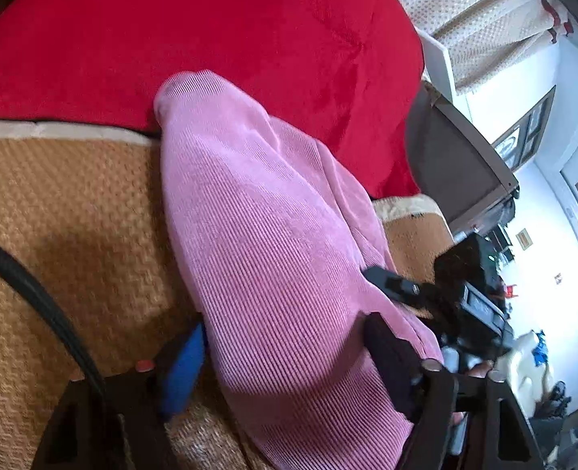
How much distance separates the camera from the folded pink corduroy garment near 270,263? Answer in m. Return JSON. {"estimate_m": 0.116}
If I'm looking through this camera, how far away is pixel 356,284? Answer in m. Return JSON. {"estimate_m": 0.131}
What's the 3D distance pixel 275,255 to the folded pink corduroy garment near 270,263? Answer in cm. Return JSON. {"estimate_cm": 0.5}
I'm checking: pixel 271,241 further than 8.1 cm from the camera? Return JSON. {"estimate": true}
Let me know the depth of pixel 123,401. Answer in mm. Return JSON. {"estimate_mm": 49}
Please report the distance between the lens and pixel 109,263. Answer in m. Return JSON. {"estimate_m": 0.119}
